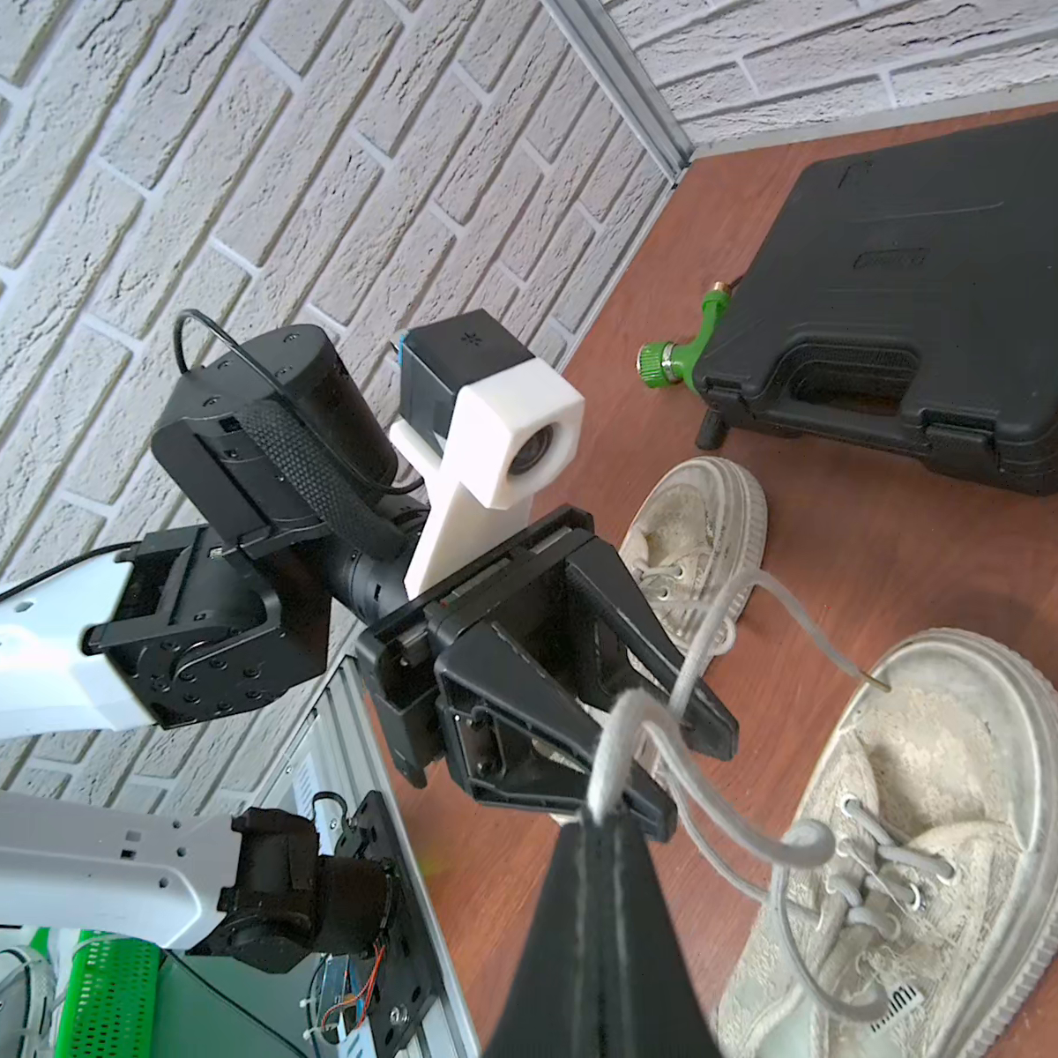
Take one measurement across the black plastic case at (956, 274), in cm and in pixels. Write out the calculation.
Physical size: about 19.2 cm
Endpoints: (930, 467), (977, 129)
Apparent size = sqrt((977 - 930)^2 + (467 - 129)^2) = 341 px
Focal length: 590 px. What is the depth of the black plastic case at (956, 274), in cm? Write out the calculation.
Distance = focal length * physical size / apparent size = 590 * 19.2 / 341 = 33.2 cm
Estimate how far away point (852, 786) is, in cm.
26.0
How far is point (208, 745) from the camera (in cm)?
70.4
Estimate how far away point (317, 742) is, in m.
0.713
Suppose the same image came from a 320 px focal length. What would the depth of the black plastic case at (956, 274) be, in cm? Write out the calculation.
Distance = focal length * physical size / apparent size = 320 * 19.2 / 341 = 18.0 cm
